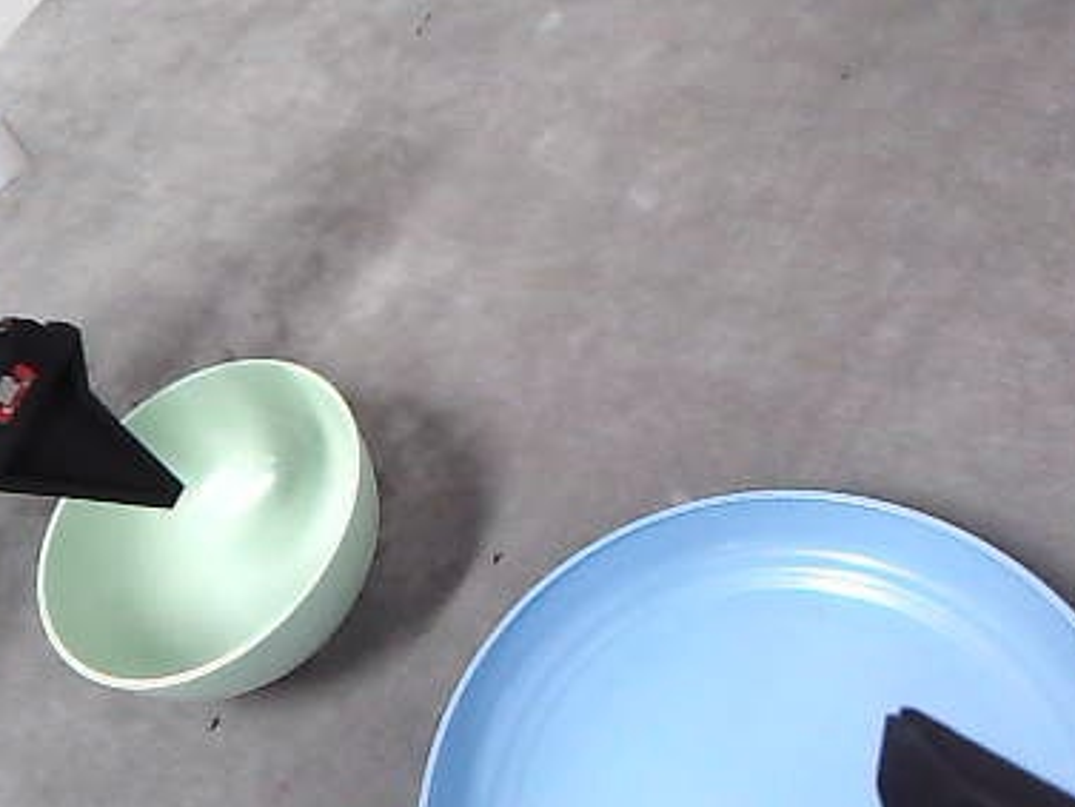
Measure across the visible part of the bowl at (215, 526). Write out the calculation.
True size ≈ 13.4 cm
Opposite edges: (104, 685), (336, 389)
Size in pixels = sqrt((336 - 104)^2 + (685 - 389)^2) = 376 px
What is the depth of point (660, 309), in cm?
49.7
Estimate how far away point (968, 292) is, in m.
0.441
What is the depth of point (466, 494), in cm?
48.7
